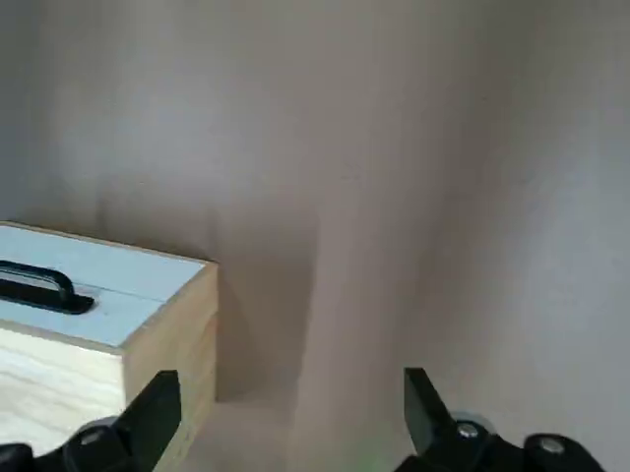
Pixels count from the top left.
Prompt: how far ahead of the gripper tips is the black handle along its axis
Report lengths in centimetres. Answer in JSON.
Response: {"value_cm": 22.9}

Prompt: Could you work out how far sideways the hand needs to shift to line up with the black handle, in centimetres? Answer in JSON. Use signs: + is left.
Response: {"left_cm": 25.3}

